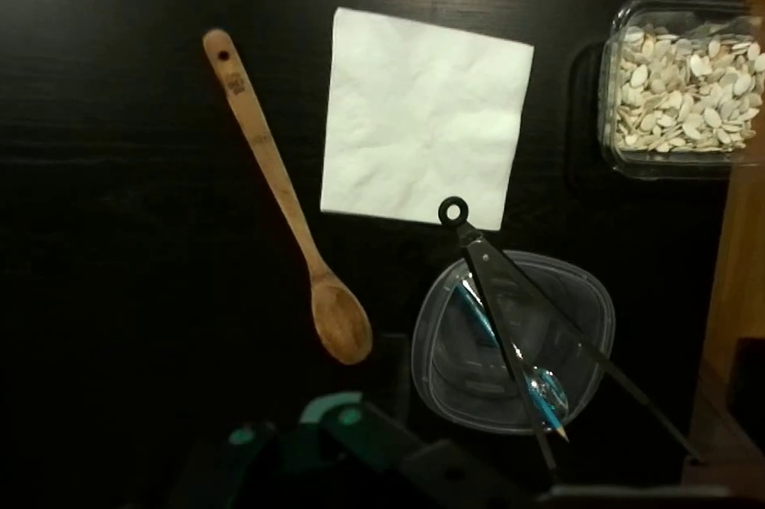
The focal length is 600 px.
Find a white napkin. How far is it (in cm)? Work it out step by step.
Pixel: (425, 115)
Edges: (327, 109), (519, 133)
Apparent span = √((519 - 327)² + (133 - 109)²) = 193 px
True span ≈ 16.8 cm
Depth = focal length · true span / apparent span = 600 · 16.8 / 193 = 52.2 cm
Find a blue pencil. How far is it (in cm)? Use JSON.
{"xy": [545, 409], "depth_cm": 52.3}
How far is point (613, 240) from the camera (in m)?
0.586
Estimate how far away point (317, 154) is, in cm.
51.2
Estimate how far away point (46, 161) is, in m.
0.476
